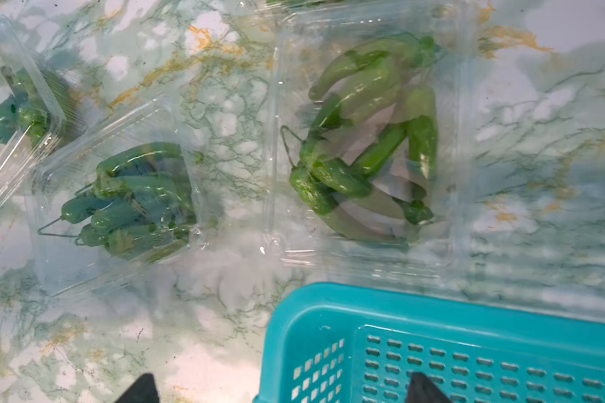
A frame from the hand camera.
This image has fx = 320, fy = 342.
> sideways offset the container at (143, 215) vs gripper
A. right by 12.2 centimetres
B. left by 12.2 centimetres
B
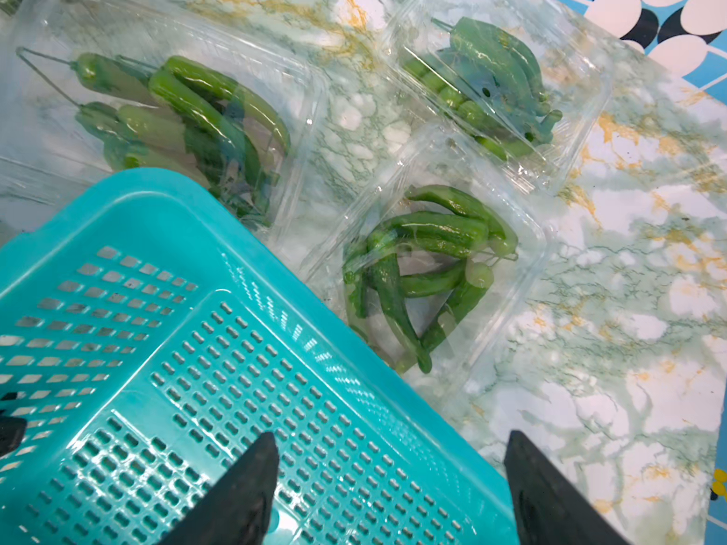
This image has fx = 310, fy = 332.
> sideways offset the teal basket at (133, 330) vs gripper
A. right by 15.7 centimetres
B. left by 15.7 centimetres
B
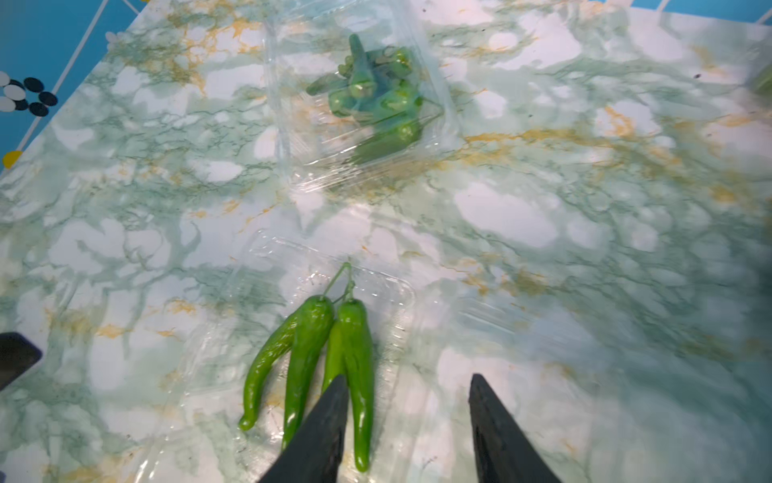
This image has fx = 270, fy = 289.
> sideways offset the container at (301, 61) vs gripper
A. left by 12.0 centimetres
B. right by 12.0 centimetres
A
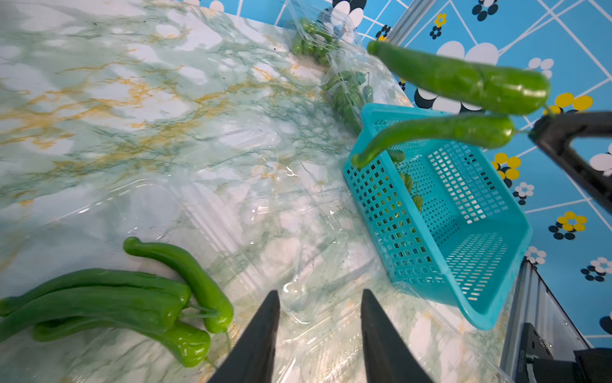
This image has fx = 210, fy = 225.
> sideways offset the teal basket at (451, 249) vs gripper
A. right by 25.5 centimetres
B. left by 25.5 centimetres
A
